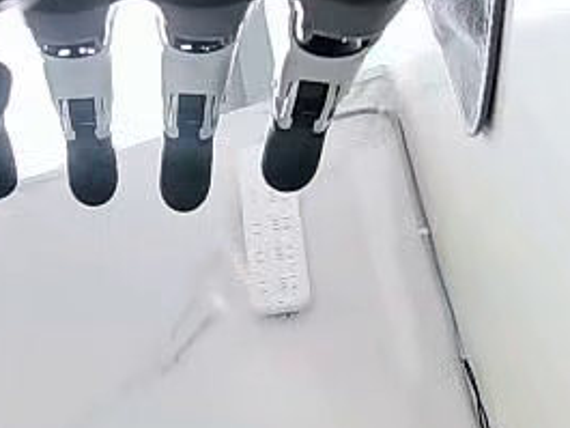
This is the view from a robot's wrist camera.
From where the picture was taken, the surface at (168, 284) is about 35.8 in away.
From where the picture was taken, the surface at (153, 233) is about 37.2 in away.
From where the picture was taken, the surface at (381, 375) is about 32.4 in away.
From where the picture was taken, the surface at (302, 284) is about 33.7 in away.
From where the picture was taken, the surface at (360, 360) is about 32.8 in away.
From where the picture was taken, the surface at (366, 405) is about 31.9 in away.
